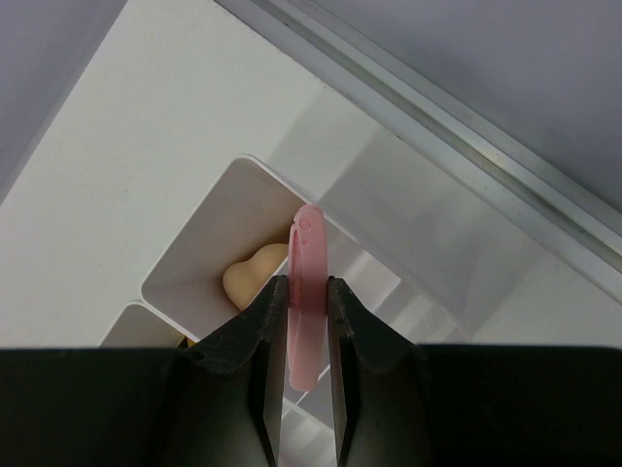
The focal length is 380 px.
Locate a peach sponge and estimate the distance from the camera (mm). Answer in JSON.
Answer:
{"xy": [251, 277], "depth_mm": 247}

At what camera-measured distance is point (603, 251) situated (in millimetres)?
260

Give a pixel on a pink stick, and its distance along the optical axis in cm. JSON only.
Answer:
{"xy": [309, 293], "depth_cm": 13.9}

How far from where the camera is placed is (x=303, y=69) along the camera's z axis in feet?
1.06

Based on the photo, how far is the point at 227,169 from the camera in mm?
190

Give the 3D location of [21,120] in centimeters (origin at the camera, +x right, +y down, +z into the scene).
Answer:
(-33.0, -12.9, 43.7)

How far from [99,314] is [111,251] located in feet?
0.21

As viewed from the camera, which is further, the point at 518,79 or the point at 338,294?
the point at 518,79

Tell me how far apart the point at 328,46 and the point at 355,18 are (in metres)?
0.03

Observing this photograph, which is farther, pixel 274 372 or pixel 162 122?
pixel 162 122

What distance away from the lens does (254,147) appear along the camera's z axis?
0.34 metres

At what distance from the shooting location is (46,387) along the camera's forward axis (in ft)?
0.10

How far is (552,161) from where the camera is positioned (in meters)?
0.28

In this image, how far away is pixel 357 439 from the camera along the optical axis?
6.2 centimetres

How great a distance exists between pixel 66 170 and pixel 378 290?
35.7 cm

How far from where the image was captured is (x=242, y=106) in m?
0.34

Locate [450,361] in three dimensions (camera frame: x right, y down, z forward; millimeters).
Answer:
(12, 11, 33)

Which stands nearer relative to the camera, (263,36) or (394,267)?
(394,267)

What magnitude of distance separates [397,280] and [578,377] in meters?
0.26

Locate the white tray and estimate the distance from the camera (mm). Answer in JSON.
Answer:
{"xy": [190, 240], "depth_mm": 206}
